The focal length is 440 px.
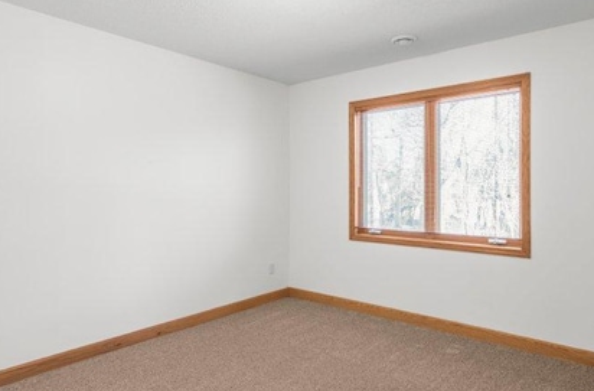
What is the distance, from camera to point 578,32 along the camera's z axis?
325cm

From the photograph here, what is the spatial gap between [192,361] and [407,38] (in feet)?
9.62

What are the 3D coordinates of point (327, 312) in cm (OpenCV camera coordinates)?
(30, 116, 445)

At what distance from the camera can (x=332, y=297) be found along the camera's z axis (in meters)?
4.69

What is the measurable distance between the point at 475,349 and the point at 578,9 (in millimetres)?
2495

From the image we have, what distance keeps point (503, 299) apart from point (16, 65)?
393cm

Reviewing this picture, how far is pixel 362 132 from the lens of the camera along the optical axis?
15.1 feet

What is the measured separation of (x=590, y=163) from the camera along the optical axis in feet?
10.5

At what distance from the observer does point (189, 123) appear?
4.01m

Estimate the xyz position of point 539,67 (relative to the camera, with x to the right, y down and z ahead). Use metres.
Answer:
(1.82, -0.96, 3.43)

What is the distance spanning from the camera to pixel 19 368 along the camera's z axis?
2824mm

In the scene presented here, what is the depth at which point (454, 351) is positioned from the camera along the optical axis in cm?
343

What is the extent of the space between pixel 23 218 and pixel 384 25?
284 centimetres

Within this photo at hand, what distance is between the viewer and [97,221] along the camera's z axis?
3.32 metres

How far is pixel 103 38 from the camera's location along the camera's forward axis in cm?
333

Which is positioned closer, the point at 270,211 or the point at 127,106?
the point at 127,106

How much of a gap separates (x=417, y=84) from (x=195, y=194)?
2266mm

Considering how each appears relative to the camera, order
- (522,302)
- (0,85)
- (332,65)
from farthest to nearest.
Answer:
(332,65) > (522,302) > (0,85)

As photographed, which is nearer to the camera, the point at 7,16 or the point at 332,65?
the point at 7,16

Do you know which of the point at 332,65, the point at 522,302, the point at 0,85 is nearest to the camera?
the point at 0,85

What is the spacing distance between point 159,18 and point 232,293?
263cm

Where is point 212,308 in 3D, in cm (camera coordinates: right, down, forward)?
(-81, 107, 421)
